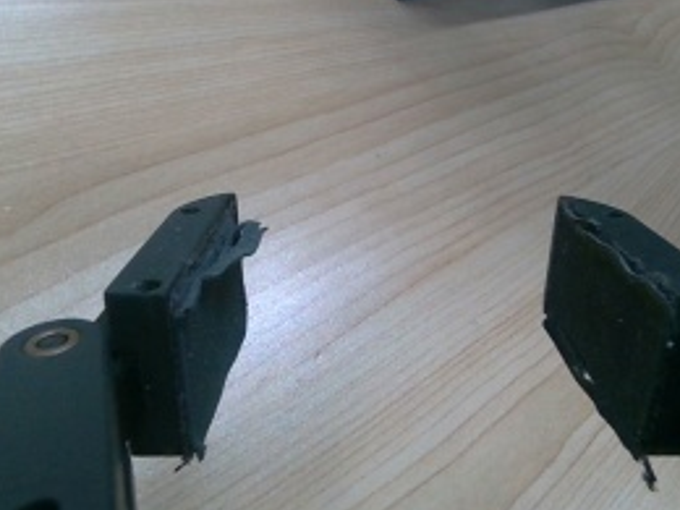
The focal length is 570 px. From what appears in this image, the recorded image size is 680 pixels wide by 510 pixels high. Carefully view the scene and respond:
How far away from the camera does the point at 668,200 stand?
0.260 m

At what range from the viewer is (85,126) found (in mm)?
177

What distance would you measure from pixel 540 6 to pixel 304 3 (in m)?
0.154

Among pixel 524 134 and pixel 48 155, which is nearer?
pixel 48 155

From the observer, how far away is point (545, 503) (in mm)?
160

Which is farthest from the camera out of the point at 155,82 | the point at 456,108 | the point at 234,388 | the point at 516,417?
the point at 456,108

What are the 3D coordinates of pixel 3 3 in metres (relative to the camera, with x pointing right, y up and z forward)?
(-0.112, 0.084, 0.192)

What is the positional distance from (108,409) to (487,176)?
0.190 metres

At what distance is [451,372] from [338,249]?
0.171 ft

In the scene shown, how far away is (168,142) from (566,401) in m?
0.153

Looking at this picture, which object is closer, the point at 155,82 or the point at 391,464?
the point at 391,464

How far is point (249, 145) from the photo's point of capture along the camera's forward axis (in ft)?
0.639

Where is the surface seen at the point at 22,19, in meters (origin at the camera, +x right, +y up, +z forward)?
(-0.106, 0.079, 0.191)

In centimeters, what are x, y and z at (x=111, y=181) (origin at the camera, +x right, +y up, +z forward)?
(-6.7, 2.2, 17.0)

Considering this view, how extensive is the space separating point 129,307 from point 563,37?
12.16 inches

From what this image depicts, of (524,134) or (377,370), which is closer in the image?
(377,370)

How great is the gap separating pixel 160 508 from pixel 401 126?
0.519ft

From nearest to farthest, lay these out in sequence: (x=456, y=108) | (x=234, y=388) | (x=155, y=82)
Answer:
(x=234, y=388), (x=155, y=82), (x=456, y=108)

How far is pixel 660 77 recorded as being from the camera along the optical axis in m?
0.324

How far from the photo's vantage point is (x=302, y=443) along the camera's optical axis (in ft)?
0.484

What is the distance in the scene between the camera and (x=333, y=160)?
0.667 ft

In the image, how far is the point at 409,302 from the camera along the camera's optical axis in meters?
0.182

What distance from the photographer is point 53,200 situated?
0.161m
